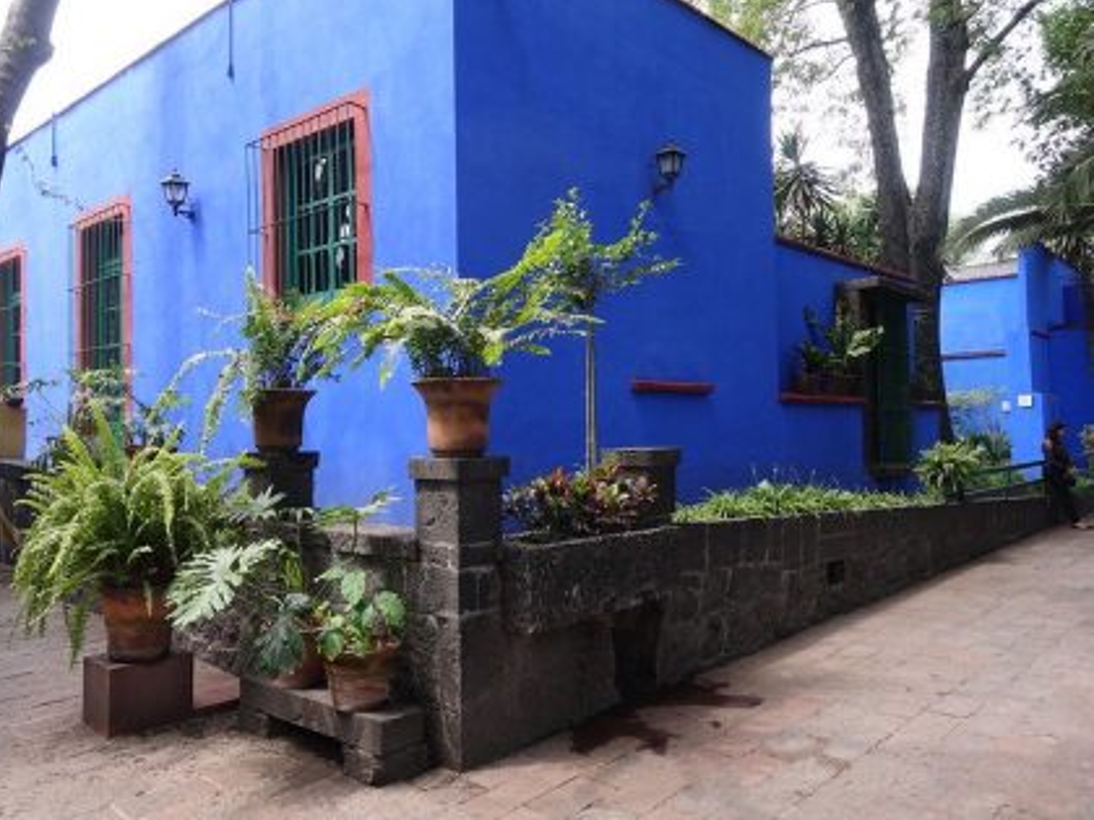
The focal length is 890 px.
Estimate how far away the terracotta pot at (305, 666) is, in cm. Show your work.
Endpoints: (312, 636), (276, 685)
Real size ≈ 27.5 cm
Size in pixels = √((312 − 276)² + (685 − 636)²) = 61 px
Distance from the camera = focal length × real size / size in pixels = 890 × 27.5 / 61 = 401.2 cm
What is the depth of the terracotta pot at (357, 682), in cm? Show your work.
Endpoints: (324, 668), (396, 668)
Real size ≈ 30.2 cm
Size in pixels = 396 − 324 = 72 px
Distance from the camera = focal length × real size / size in pixels = 890 × 30.2 / 72 = 373.3 cm
